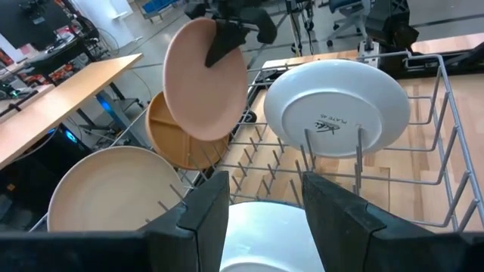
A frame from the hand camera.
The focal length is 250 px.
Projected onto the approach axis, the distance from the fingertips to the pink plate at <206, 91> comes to 13 inches.
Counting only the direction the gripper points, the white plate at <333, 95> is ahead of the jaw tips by 8 inches.
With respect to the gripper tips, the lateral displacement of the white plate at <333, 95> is 4 inches right.
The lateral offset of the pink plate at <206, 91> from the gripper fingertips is 3 inches left.
